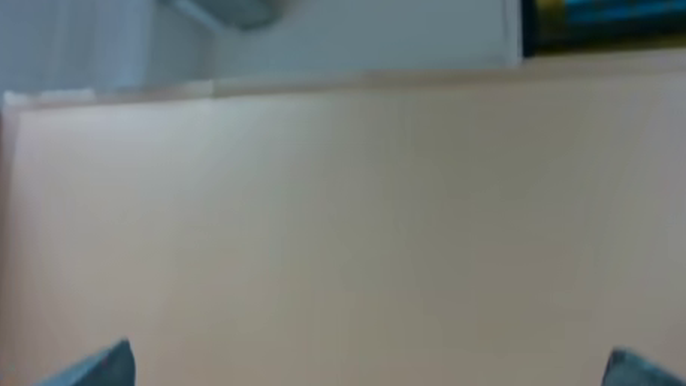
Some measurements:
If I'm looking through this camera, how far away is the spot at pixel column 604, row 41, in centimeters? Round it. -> Estimated at 179 cm.
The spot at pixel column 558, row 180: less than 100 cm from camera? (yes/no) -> yes
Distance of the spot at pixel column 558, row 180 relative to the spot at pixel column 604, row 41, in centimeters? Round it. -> It comes to 143 cm.
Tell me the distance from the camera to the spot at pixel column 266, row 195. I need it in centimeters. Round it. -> It's roughly 83 cm from the lens.
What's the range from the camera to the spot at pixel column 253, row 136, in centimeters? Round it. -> Somewhere near 86 cm.
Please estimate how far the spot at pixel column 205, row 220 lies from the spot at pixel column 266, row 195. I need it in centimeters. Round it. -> I'd say 12 cm.
